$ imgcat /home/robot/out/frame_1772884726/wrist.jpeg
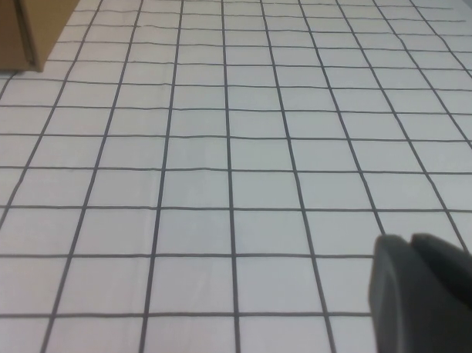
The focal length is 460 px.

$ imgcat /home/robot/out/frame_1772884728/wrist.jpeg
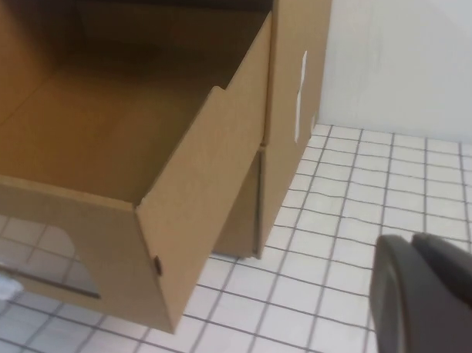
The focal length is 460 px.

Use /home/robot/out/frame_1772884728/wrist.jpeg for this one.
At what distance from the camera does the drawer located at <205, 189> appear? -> 301 millimetres
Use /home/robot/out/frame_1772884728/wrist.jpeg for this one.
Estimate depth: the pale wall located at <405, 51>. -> 670 millimetres
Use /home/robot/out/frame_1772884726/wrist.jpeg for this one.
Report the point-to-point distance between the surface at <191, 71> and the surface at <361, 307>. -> 276 millimetres
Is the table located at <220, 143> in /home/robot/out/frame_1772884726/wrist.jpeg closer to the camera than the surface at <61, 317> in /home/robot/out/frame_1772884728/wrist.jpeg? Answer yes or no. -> Yes
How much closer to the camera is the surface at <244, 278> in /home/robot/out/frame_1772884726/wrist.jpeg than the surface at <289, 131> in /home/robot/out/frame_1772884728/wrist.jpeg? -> 262 millimetres
